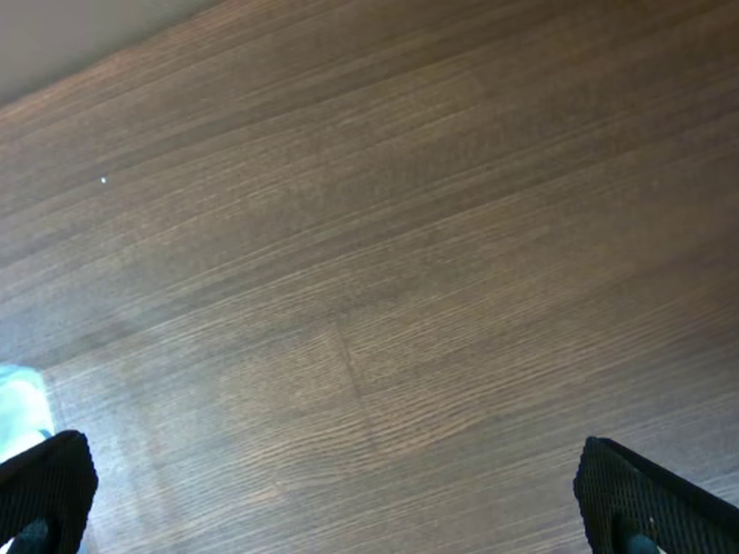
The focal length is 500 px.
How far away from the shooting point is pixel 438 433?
341 millimetres

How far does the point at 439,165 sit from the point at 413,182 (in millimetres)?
23

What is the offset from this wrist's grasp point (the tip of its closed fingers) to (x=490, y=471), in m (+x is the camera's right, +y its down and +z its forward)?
(0.086, 0.094, 0.240)

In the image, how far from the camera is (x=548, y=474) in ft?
1.090

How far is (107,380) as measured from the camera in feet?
1.179

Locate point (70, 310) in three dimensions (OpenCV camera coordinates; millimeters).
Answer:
(-232, 26, 370)

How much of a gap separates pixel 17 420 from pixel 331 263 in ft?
0.867

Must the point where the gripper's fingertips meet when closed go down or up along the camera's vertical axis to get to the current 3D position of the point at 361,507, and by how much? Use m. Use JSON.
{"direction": "down", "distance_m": 0.120}

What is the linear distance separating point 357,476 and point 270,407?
0.251 ft

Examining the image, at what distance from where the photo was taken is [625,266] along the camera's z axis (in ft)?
1.156

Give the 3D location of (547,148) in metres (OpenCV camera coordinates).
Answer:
(0.128, -0.093, 0.371)

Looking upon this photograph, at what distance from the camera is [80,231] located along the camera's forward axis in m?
0.381

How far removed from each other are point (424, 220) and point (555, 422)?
162 millimetres

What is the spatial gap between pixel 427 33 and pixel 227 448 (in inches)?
13.68

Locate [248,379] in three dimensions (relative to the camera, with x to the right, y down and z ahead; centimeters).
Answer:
(-8.7, 7.4, 35.4)

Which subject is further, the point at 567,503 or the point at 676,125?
the point at 676,125

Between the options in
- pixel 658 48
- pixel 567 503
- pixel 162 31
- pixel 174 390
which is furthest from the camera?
pixel 162 31

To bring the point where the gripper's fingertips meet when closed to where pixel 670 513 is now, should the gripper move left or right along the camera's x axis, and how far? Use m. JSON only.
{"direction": "right", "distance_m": 0.049}

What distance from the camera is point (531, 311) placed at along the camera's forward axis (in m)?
0.351

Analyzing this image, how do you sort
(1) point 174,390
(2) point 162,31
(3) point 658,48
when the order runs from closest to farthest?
(1) point 174,390 < (3) point 658,48 < (2) point 162,31

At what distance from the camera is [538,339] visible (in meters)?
0.348

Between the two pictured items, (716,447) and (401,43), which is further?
(401,43)

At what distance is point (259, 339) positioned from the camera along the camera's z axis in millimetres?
358

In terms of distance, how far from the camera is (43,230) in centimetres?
38.3

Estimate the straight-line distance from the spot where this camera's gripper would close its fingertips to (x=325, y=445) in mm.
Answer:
263

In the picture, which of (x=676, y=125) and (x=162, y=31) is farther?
(x=162, y=31)

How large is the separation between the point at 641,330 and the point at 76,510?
348mm
